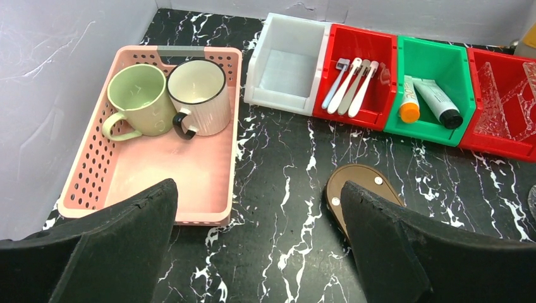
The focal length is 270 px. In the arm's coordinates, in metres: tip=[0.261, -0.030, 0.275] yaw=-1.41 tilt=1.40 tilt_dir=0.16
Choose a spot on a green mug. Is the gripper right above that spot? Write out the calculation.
Green mug: pixel (138, 97)
Where the gripper would land: (256, 261)
Gap right in the picture ≈ -0.199 m
Gap up in the picture ≈ 0.247 m
Picture right, in the arm's axes = (cos(yaw), sin(yaw)) = (cos(-1.41), sin(-1.41)) = (0.160, -0.987)
Picture up, in the arm's axes = (-sin(yaw), cos(yaw)) = (0.987, 0.160)
Move = gap right × picture right + gap up × picture up = -0.199 × (0.160, -0.987) + 0.247 × (0.987, 0.160) = (0.212, 0.236) m
Goal = tip + move = (0.261, -0.030) + (0.212, 0.236) = (0.473, 0.206) m
Length of the move = √(0.212² + 0.236²) = 0.317 m
Lined up (within 0.02 m)? 0.317 ≥ 0.02, so no
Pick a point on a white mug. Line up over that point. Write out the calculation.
White mug: pixel (198, 93)
Where the gripper would land: (256, 261)
Gap right in the picture ≈ -0.099 m
Gap up in the picture ≈ 0.249 m
Picture right, in the arm's axes = (cos(yaw), sin(yaw)) = (cos(-1.41), sin(-1.41)) = (0.160, -0.987)
Picture up, in the arm's axes = (-sin(yaw), cos(yaw)) = (0.987, 0.160)
Move = gap right × picture right + gap up × picture up = -0.099 × (0.160, -0.987) + 0.249 × (0.987, 0.160) = (0.230, 0.138) m
Goal = tip + move = (0.261, -0.030) + (0.230, 0.138) = (0.491, 0.108) m
Length of the move = √(0.230² + 0.138²) = 0.268 m
Lined up already (within 0.02 m)? 0.268 ≥ 0.02, so no
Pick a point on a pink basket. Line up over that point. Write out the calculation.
Pink basket: pixel (117, 167)
Where the gripper would land: (256, 261)
Gap right in the picture ≈ -0.224 m
Gap up in the picture ≈ 0.139 m
Picture right, in the arm's axes = (cos(yaw), sin(yaw)) = (cos(-1.41), sin(-1.41)) = (0.160, -0.987)
Picture up, in the arm's axes = (-sin(yaw), cos(yaw)) = (0.987, 0.160)
Move = gap right × picture right + gap up × picture up = -0.224 × (0.160, -0.987) + 0.139 × (0.987, 0.160) = (0.101, 0.243) m
Goal = tip + move = (0.261, -0.030) + (0.101, 0.243) = (0.362, 0.213) m
Length of the move = √(0.101² + 0.243²) = 0.263 m
Lined up already (within 0.02 m)? 0.263 ≥ 0.02, so no
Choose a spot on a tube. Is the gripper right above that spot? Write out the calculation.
Tube: pixel (445, 110)
Where the gripper would land: (256, 261)
Gap right in the picture ≈ 0.297 m
Gap up in the picture ≈ 0.215 m
Picture right, in the arm's axes = (cos(yaw), sin(yaw)) = (cos(-1.41), sin(-1.41)) = (0.160, -0.987)
Picture up, in the arm's axes = (-sin(yaw), cos(yaw)) = (0.987, 0.160)
Move = gap right × picture right + gap up × picture up = 0.297 × (0.160, -0.987) + 0.215 × (0.987, 0.160) = (0.260, -0.259) m
Goal = tip + move = (0.261, -0.030) + (0.260, -0.259) = (0.521, -0.289) m
Length of the move = √(0.260² + (-0.259)²) = 0.367 m
Lined up (within 0.02 m)? 0.367 ≥ 0.02, so no
